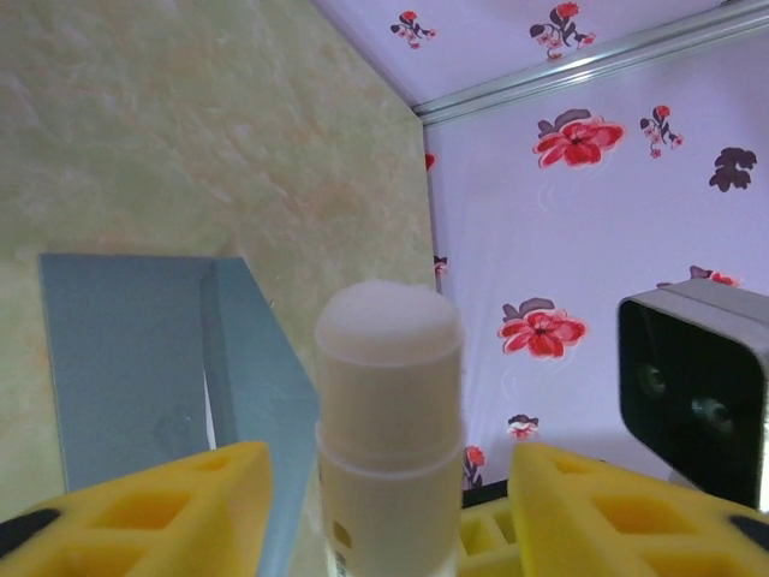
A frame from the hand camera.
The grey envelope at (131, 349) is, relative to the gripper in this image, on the left.
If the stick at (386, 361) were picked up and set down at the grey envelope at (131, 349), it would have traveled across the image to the left.
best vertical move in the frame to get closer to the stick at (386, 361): up
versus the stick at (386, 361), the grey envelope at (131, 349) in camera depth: farther
